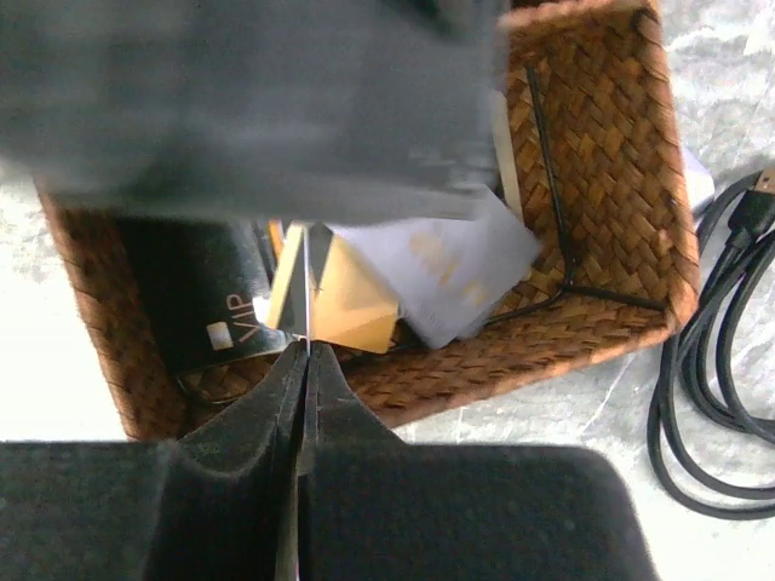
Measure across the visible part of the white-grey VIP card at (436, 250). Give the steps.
Real size ≈ 5.9 cm
Endpoints: (391, 287), (499, 200)
Size in the image = √((499 − 391)² + (287 − 200)²) = 139 px
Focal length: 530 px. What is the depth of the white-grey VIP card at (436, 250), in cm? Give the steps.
Distance = focal length × real size / size in the image = 530 × 5.9 / 139 = 22.5 cm
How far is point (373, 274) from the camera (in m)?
0.21
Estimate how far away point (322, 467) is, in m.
0.03
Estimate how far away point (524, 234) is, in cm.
22.7
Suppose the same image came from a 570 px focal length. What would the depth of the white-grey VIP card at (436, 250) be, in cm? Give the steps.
Distance = focal length × real size / size in the image = 570 × 5.9 / 139 = 24.2 cm
